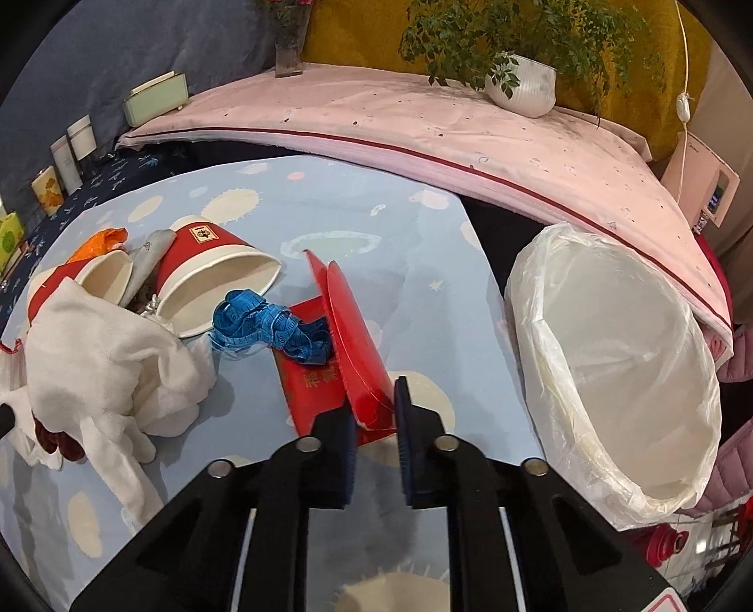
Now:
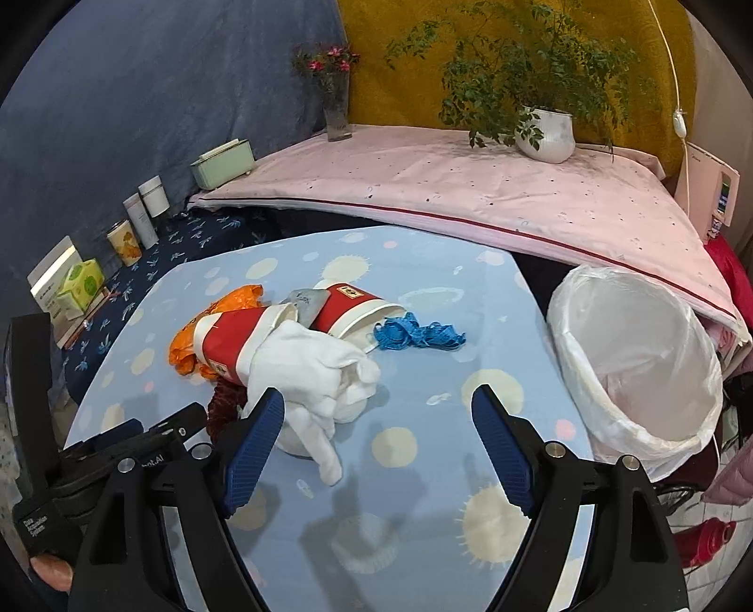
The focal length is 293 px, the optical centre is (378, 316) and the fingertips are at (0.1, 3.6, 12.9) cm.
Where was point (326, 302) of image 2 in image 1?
[169, 248]
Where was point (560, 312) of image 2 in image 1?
[531, 284]
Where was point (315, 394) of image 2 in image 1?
[92, 404]
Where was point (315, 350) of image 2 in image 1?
[95, 333]
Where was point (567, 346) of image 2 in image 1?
[540, 345]
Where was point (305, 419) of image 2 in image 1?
[96, 436]
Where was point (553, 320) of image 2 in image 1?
[516, 296]
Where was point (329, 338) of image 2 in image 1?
[119, 313]
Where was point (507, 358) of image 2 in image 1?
[432, 353]
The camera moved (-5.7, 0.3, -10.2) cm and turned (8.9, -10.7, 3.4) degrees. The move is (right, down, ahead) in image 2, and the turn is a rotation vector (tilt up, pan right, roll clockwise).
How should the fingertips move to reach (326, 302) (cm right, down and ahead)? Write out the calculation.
Match in image 1: (169, 248)
Lens distortion: too large to triangulate
Depth ≈ 28.4 cm
Right of the camera = (x - centre x) · depth / focal length = (326 - 378) · 28.4 / 293 = -5.0 cm
Down from the camera = (y - centre y) · depth / focal length = (302 - 316) · 28.4 / 293 = -1.4 cm
From the fingertips = (right, down, depth) - fingertips = (-5.0, -1.4, 28.4) - (0.1, 3.6, 12.9) = (-5.1, -5.0, 15.5) cm
Between the fingers? no
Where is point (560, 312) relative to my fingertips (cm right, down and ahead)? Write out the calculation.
Match in image 1: (531, 284)
Lens distortion: too large to triangulate
Depth ≈ 23.9 cm
Right of the camera ≈ 17.3 cm
Down from the camera ≈ -0.4 cm
From the fingertips = (right, down, depth) - fingertips = (17.3, -0.4, 23.9) - (0.1, 3.6, 12.9) = (17.2, -4.0, 11.0) cm
Between the fingers? no
